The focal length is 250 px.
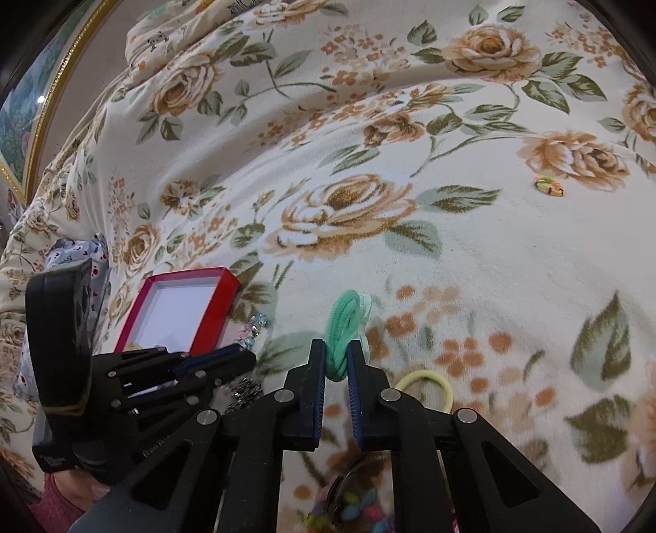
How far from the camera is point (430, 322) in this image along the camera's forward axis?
0.481 ft

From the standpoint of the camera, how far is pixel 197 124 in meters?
0.371

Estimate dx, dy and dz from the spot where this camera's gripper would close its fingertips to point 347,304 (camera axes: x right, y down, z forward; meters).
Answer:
(0.007, -0.024, 0.005)

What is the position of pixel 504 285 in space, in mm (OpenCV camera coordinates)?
(109, 3, 134)

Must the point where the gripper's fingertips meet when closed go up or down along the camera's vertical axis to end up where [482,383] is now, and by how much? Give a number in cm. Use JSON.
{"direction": "down", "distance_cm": 1.9}

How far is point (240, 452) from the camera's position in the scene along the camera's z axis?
5.2 centimetres

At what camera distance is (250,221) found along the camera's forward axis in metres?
0.318

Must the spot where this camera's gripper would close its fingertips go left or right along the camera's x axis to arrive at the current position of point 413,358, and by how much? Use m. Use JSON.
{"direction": "right", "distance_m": 0.047}

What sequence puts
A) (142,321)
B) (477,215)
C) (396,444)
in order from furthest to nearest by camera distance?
(142,321)
(477,215)
(396,444)

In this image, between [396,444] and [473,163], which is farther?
[473,163]

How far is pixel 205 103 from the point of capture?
349mm

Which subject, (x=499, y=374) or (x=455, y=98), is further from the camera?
(x=455, y=98)

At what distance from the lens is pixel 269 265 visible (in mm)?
253

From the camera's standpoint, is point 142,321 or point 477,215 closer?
point 477,215

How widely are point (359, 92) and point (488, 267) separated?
0.369 meters

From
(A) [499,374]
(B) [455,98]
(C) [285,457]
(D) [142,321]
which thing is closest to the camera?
(A) [499,374]

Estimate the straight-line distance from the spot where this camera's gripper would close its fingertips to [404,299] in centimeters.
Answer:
6.2

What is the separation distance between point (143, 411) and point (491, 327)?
0.203 meters

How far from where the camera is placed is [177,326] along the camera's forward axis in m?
0.271

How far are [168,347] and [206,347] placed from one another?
0.304 feet

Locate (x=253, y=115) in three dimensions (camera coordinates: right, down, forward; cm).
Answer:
(-14.2, -29.6, 36.5)

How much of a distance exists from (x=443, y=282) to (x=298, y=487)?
0.164 meters

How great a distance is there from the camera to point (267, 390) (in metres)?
0.175

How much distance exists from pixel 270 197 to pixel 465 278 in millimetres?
273

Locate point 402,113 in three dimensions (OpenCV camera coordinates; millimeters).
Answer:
(101, -242, 296)

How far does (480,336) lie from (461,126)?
0.262 m

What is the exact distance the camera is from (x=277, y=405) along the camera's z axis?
2.86 inches
